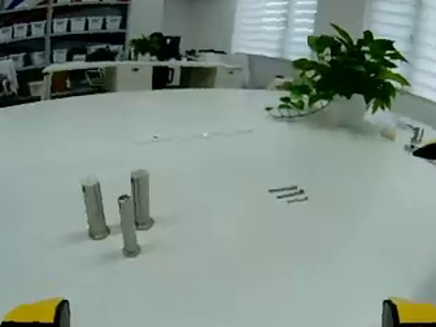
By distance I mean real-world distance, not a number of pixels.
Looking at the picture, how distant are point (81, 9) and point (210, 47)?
2.497 metres

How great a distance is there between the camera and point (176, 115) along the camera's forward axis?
873mm

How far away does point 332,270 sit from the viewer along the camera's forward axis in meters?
0.260

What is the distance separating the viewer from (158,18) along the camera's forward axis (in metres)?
4.935

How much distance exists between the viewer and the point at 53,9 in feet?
12.049

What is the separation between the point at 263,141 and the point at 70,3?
16.402 feet

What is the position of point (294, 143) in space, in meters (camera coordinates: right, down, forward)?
(0.185, -0.051, 0.658)

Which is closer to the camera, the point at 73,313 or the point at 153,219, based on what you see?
the point at 73,313

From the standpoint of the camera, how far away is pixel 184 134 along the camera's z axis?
675 mm

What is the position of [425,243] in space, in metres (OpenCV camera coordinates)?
(0.292, 0.106, 0.296)

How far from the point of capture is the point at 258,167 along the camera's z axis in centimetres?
50.5

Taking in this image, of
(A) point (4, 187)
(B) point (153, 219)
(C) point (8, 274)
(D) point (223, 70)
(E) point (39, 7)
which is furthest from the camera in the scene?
(E) point (39, 7)

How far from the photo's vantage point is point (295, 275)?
25.5cm

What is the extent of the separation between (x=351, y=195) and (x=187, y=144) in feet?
1.165

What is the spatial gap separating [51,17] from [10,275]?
5173mm

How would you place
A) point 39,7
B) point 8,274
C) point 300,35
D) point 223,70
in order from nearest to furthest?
1. point 8,274
2. point 300,35
3. point 223,70
4. point 39,7

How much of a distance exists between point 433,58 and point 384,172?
2049 mm

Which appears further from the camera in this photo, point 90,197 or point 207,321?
point 90,197

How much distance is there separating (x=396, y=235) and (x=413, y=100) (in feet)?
7.294

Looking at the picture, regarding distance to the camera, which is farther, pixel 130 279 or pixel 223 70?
pixel 223 70

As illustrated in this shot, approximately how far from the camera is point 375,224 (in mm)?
339

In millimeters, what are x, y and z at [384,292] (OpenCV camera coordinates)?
(173, 131, 224)

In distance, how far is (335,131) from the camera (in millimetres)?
802
